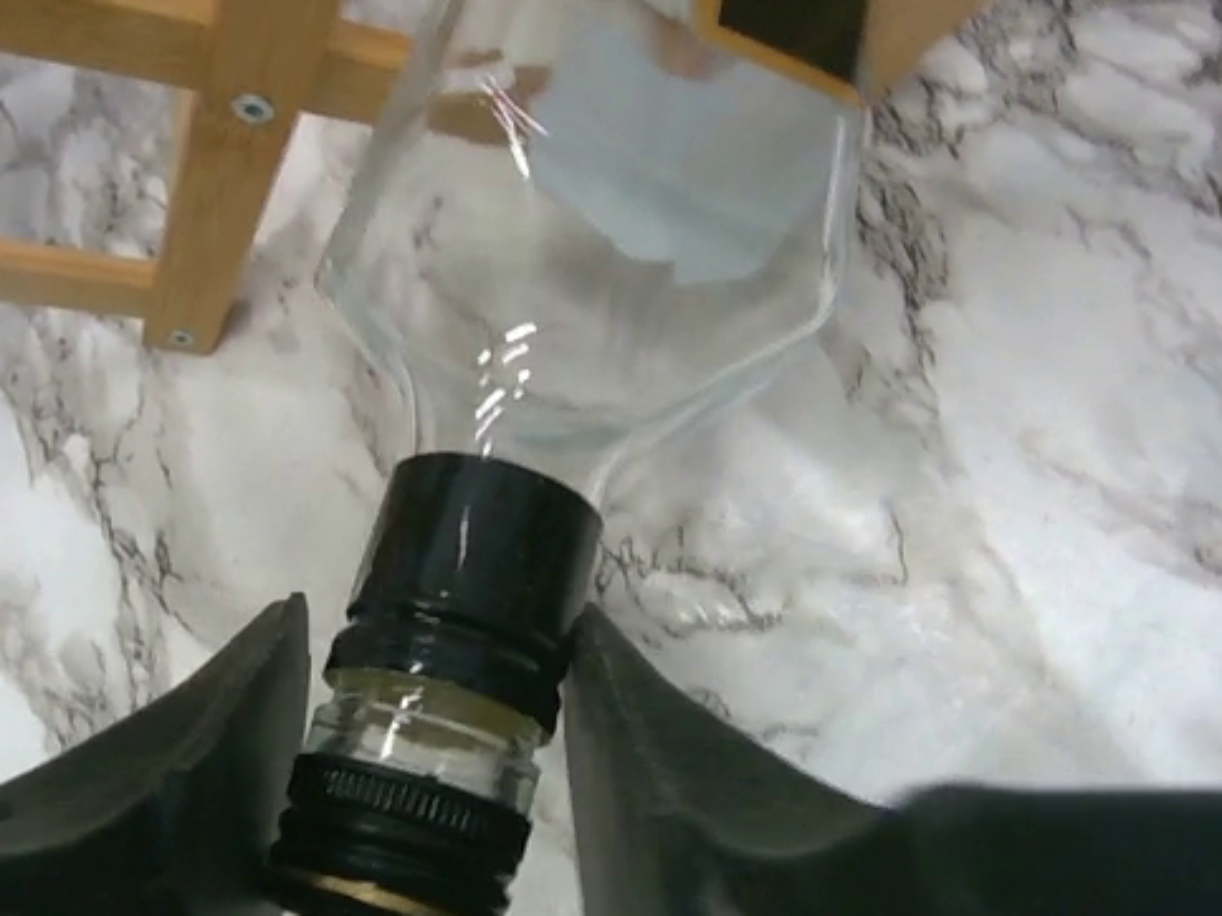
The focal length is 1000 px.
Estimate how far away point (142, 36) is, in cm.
18.2
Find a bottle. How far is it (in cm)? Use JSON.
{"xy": [588, 244], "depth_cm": 13.8}
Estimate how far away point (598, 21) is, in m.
0.135
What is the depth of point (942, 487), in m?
0.204
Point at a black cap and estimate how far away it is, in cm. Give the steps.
Pixel: (481, 555)
Edge pixels: (445, 680), (505, 463)
Span in pixels = √((505 − 445)² + (680 − 463)²) = 225 px
True span ≈ 3.0 cm
Depth = focal length × true span / span in pixels = 1000 × 3.0 / 225 = 13.3 cm
